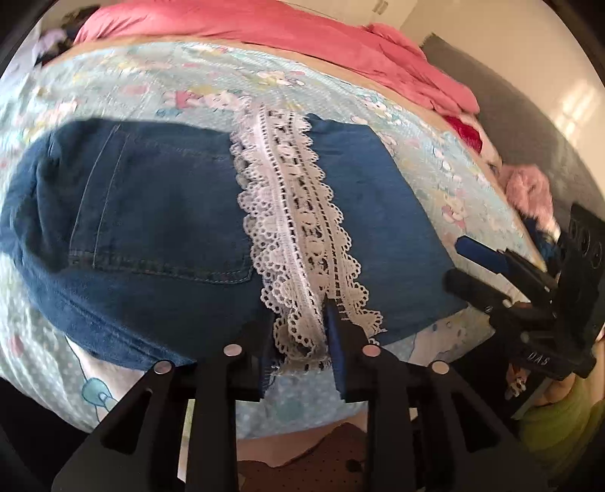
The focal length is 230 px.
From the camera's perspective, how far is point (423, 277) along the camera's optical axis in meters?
0.174

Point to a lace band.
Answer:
(298, 227)

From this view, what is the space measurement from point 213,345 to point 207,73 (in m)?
0.368

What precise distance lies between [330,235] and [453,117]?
1.335 metres

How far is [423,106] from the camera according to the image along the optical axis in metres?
0.804

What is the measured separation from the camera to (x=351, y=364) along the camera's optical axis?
7.2cm

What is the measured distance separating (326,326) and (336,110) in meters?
0.342

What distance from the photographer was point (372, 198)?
19.5cm

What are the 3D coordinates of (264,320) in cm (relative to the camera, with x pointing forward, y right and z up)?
(9.7, -1.6, -3.1)

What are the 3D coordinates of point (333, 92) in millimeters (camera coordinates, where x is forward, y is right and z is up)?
(365, 63, 297)

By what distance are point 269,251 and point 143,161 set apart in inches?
4.05

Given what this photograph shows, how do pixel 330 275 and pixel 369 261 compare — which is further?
pixel 369 261

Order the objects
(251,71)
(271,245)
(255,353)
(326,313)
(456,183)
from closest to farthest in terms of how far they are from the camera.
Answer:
(255,353) < (326,313) < (271,245) < (251,71) < (456,183)

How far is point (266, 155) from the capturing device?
158 millimetres

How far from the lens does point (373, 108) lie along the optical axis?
16.35 inches

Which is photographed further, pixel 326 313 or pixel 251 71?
pixel 251 71

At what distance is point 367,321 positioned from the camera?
13.0 centimetres

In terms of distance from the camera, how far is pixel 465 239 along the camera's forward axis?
0.172 m
